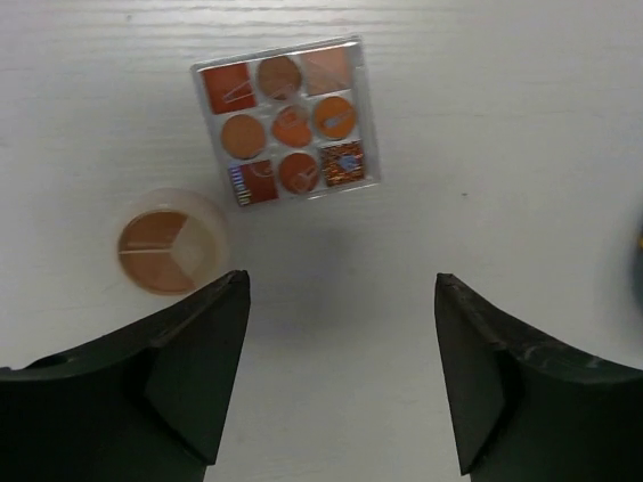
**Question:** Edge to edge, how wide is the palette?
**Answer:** Around 2.8 inches across.

